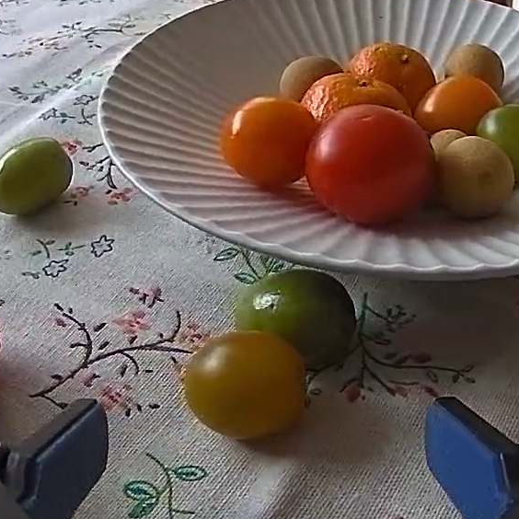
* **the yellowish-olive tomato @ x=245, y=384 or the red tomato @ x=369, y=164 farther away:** The red tomato
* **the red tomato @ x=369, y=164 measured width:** 37 mm
